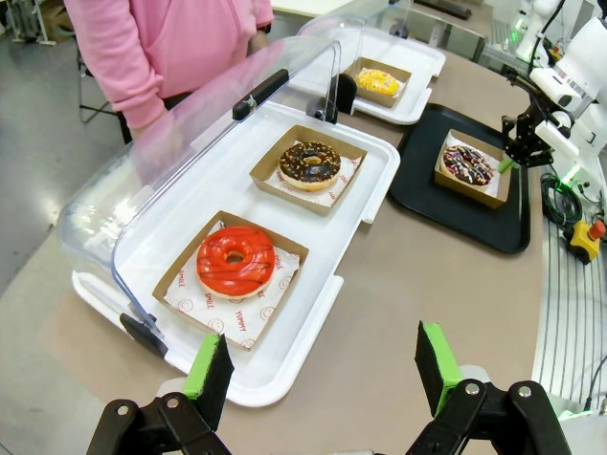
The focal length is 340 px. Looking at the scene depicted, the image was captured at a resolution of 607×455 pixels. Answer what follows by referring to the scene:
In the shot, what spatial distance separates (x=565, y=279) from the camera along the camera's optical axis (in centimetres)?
61.1

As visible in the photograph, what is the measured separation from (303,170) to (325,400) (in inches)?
12.47

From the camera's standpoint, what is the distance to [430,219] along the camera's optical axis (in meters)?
0.501

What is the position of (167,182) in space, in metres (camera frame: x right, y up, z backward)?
(-0.111, 0.038, -0.266)

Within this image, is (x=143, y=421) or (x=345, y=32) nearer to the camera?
(x=143, y=421)

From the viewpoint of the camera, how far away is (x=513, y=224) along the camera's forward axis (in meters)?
0.512

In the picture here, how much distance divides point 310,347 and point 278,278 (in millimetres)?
93

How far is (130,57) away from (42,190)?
1505 mm

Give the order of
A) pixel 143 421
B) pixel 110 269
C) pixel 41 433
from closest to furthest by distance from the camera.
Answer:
pixel 143 421 < pixel 110 269 < pixel 41 433

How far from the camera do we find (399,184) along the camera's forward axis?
54.2cm

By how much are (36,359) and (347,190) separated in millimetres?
503

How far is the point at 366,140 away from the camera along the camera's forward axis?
1.856ft

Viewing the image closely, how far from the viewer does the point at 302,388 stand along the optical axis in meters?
0.343

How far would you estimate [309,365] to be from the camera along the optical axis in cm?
36.0

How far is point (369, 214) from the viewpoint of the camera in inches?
18.29

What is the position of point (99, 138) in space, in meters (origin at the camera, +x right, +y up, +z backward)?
(-1.201, 0.539, -1.750)

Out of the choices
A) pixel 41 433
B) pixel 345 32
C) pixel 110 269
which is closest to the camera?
pixel 110 269

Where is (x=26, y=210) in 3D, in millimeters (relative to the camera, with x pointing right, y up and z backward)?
(-1468, 111, -1417)

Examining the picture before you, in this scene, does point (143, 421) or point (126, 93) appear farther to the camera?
point (126, 93)

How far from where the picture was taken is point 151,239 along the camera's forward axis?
0.443 meters

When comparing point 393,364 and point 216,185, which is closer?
point 393,364

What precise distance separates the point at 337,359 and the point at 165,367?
0.195 meters

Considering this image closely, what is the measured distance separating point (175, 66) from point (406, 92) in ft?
1.606
